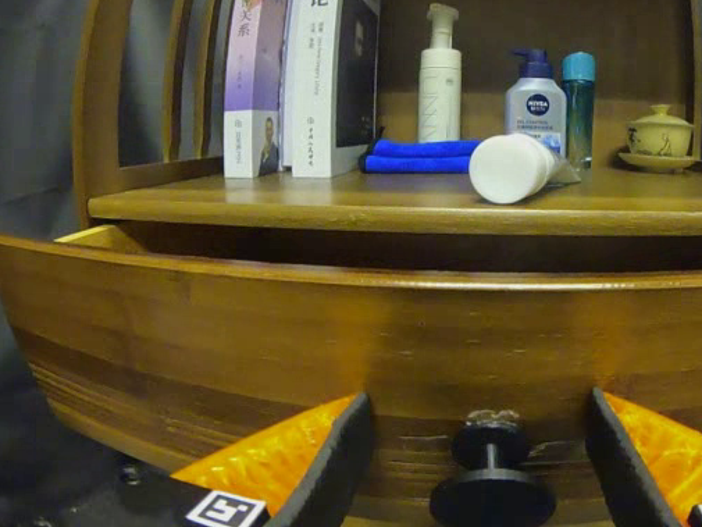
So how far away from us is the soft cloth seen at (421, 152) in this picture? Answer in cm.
approximately 37.6 centimetres
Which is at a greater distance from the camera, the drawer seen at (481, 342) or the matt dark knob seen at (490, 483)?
the drawer
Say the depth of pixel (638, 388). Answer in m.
approximately 0.126 metres
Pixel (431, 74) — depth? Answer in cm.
approximately 40.9 centimetres
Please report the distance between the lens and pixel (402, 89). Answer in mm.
approximately 518 millimetres
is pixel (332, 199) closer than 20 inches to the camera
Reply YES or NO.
YES
